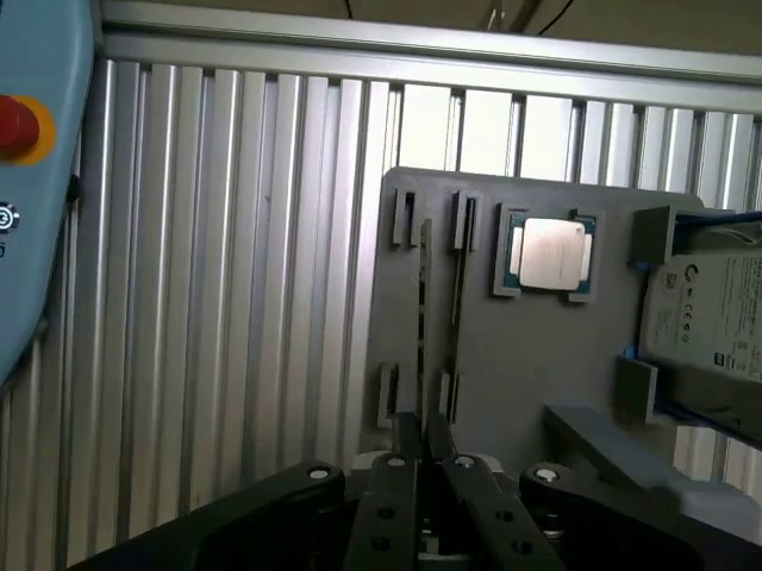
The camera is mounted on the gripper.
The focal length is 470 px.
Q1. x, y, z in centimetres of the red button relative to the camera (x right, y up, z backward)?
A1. (-18.9, 8.6, -24.3)

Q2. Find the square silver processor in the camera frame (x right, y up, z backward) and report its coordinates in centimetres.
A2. (10.5, 1.6, -28.5)

